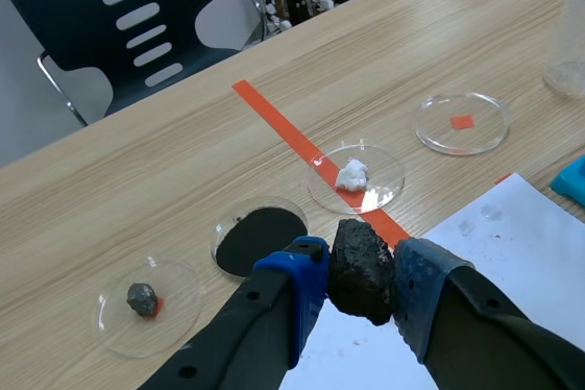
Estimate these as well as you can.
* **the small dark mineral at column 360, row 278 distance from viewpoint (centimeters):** 13.7
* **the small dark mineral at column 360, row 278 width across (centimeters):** 2.2
